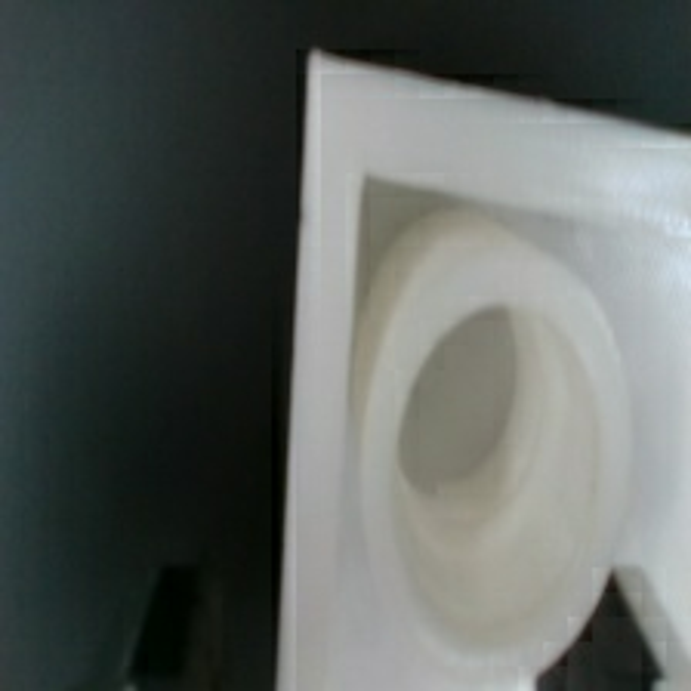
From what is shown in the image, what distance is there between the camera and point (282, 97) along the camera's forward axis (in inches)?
3.19

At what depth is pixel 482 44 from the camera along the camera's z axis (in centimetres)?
8.1

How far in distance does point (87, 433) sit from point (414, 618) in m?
0.06

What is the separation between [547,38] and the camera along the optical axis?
8.1 cm

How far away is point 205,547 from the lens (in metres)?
0.09

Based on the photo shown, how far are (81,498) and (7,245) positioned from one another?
0.03m

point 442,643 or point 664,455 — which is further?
point 664,455

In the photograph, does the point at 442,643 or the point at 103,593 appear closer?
the point at 442,643

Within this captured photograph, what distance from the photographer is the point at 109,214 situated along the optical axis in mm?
83

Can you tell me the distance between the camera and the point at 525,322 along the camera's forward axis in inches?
3.26

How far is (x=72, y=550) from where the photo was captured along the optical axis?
91mm

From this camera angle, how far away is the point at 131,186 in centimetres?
8.2

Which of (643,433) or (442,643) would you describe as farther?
(643,433)

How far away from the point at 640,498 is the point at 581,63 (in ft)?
0.16

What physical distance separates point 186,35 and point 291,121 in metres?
0.02

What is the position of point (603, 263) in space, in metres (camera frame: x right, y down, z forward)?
(0.045, -0.008, 0.087)

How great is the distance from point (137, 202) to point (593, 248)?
0.08 metres

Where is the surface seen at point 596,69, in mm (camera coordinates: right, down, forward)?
(41, -26, 82)

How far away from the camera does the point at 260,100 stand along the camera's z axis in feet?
0.27

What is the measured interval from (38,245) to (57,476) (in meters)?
0.02

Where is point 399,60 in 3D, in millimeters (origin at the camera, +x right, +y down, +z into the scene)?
(8, -26, 81)
